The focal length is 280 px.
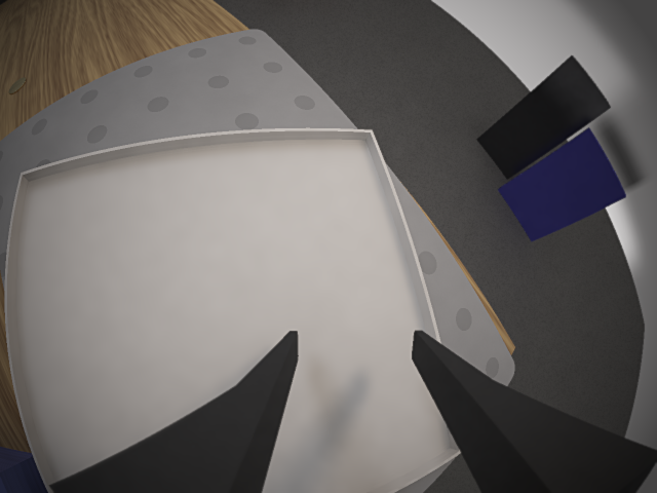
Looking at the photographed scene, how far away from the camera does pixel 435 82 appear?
70.77 inches

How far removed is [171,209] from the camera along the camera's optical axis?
0.134 meters

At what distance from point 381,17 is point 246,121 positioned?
111.21 inches

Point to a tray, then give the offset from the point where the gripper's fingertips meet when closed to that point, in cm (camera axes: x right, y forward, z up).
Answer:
(213, 292), offset (-7.0, 0.8, 2.2)

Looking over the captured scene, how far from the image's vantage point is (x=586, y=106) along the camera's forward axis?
952mm

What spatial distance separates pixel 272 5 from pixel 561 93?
2112 mm

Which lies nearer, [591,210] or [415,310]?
[415,310]

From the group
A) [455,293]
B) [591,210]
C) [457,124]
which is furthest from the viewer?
[457,124]

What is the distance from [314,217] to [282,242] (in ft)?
0.081

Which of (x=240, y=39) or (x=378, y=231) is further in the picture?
(x=240, y=39)

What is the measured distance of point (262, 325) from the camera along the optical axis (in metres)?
0.132

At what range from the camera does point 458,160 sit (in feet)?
5.016

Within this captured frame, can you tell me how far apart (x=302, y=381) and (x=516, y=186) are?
1839mm

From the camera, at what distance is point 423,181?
136.2 centimetres

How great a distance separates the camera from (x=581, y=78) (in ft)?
2.902

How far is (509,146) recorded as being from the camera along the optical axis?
4.987ft

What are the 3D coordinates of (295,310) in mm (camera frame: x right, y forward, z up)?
(-17, 139, -33)

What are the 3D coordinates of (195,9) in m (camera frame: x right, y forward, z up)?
(-0.145, 0.202, 0.257)
